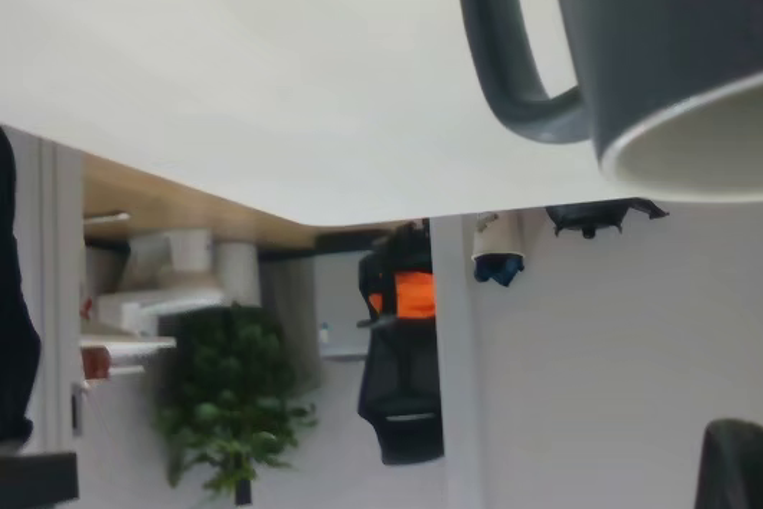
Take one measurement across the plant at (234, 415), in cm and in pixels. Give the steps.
True size ≈ 103.3 cm
Opposite edges: (211, 310), (249, 481)
Apparent size = √((249 - 211)² + (481 - 310)²) = 175 px
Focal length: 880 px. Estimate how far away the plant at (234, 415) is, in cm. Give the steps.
Distance from the camera = focal length · true size / apparent size = 880 · 103.3 / 175 = 519.5 cm
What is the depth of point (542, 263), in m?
1.601
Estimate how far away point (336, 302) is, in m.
5.217
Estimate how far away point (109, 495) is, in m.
4.487
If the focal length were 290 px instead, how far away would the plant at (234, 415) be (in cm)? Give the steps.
Distance from the camera = focal length · true size / apparent size = 290 · 103.3 / 175 = 171.2 cm
